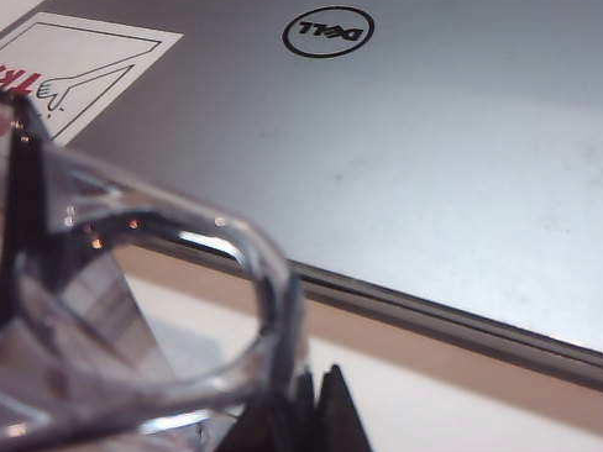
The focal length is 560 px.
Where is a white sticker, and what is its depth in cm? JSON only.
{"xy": [74, 64], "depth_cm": 24.7}
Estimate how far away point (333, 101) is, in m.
0.21
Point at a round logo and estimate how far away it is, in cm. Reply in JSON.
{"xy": [330, 31], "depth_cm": 24.3}
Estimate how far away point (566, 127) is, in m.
0.19
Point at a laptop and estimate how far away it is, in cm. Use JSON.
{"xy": [481, 126], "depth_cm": 19.1}
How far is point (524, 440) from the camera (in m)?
0.14
